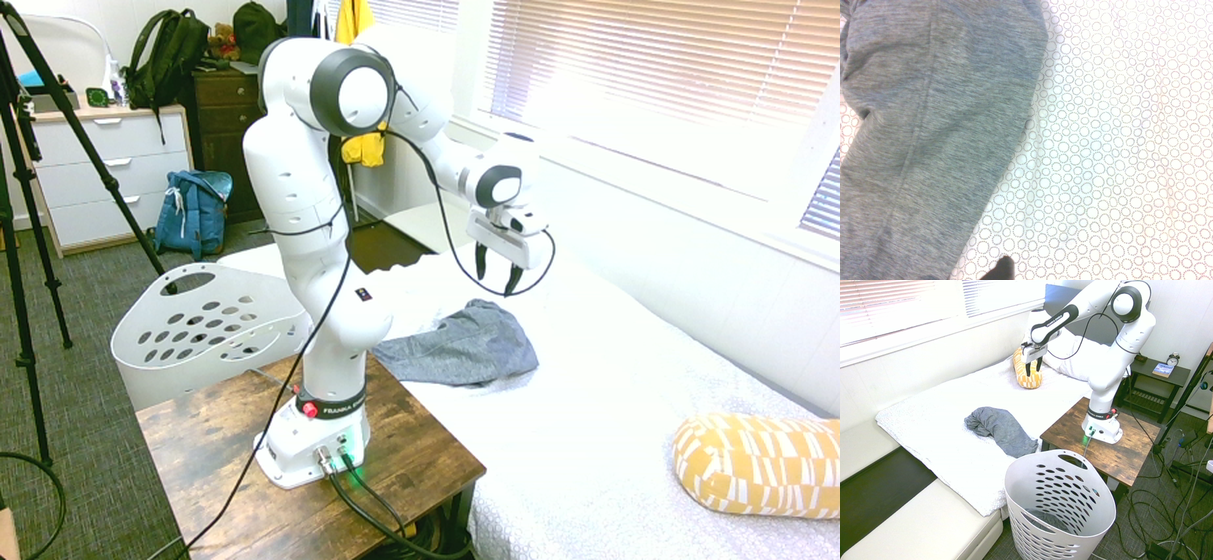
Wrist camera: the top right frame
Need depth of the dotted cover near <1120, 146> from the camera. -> I'd estimate 34.1 cm.
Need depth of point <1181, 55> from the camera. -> I'd estimate 35.5 cm.
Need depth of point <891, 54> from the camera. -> I'd estimate 34.6 cm.
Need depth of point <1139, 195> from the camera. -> I'd estimate 33.4 cm.
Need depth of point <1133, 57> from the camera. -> I'd estimate 35.5 cm.
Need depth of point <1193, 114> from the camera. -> I'd estimate 34.5 cm.
